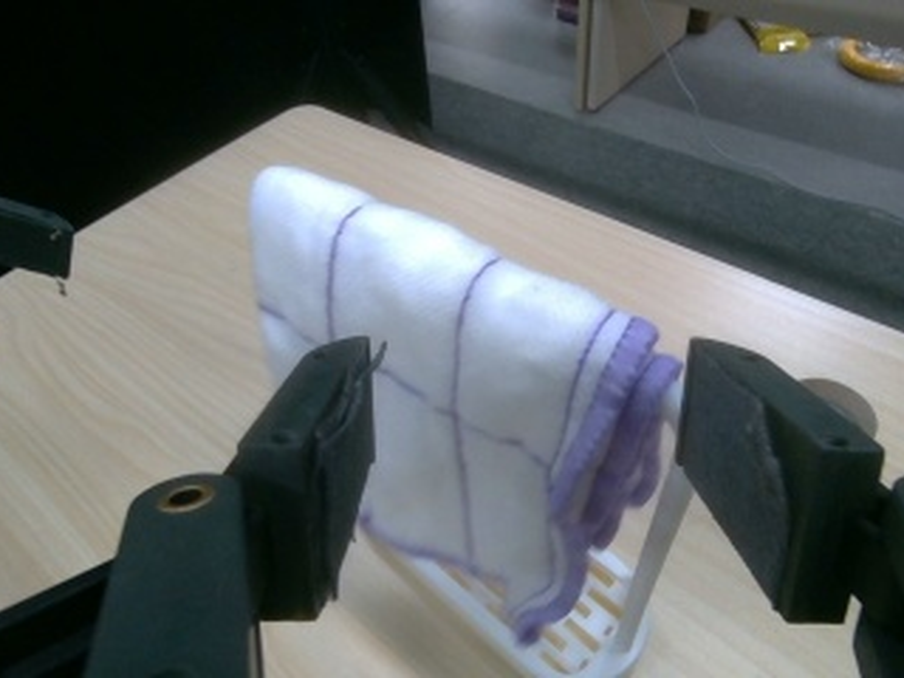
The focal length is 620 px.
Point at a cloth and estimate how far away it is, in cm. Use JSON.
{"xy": [524, 374], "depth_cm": 15.1}
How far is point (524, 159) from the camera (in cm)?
156.9
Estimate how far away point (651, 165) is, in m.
1.503
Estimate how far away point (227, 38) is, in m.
1.217
